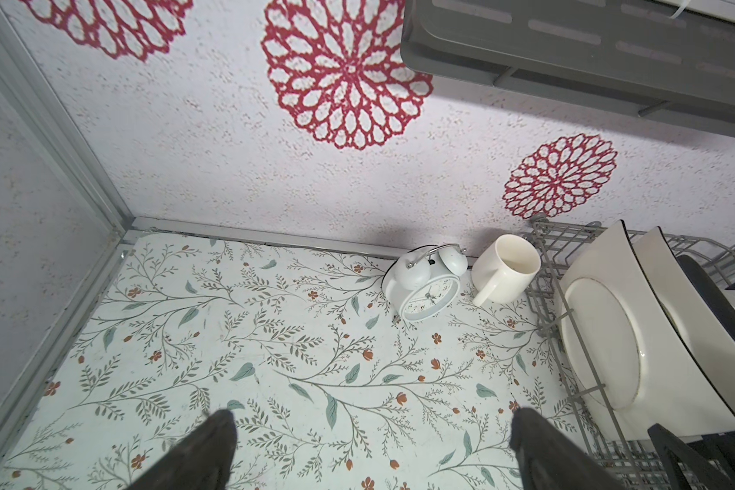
Operator: How far past the fingertips, in the pointing direction, is the alarm clock (mm)?
Robot: 254 millimeters
Operator: If I wanted my jaws lined up with the alarm clock, how far would I slide sideways (mm)?
Robot: right: 48 millimeters
